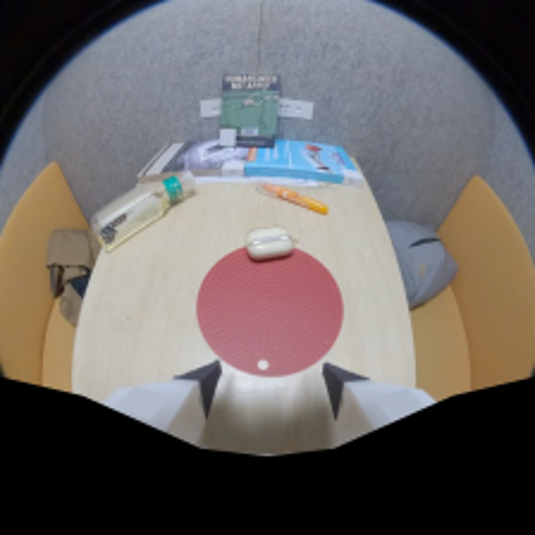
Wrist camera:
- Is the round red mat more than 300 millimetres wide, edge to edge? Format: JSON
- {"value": false}
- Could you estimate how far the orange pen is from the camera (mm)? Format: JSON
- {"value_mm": 344}
